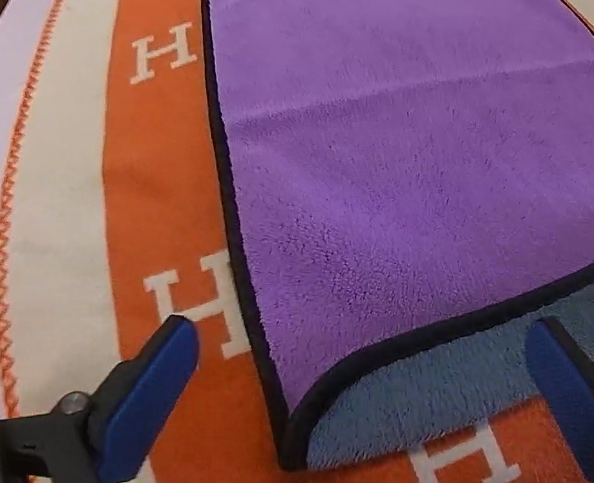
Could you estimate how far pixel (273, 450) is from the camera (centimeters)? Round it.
Around 14 cm
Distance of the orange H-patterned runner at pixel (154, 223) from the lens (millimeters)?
Around 182 mm
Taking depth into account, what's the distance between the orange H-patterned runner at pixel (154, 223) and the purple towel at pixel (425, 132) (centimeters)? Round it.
Around 14 cm
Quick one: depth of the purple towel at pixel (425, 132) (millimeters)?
Around 187 mm
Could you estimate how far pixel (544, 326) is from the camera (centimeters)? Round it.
Around 9 cm
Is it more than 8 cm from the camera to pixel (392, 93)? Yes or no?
Yes
